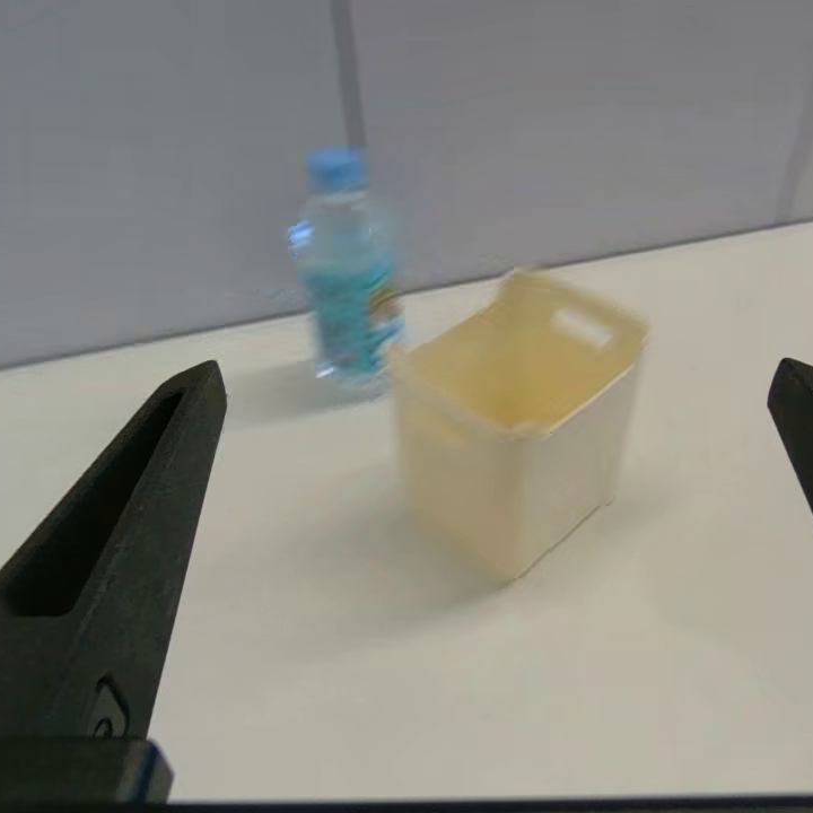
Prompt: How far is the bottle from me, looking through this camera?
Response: That's 0.464 meters.

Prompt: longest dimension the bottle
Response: 0.172 meters, roughly.

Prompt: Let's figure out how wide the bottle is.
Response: Looks like 0.062 meters.

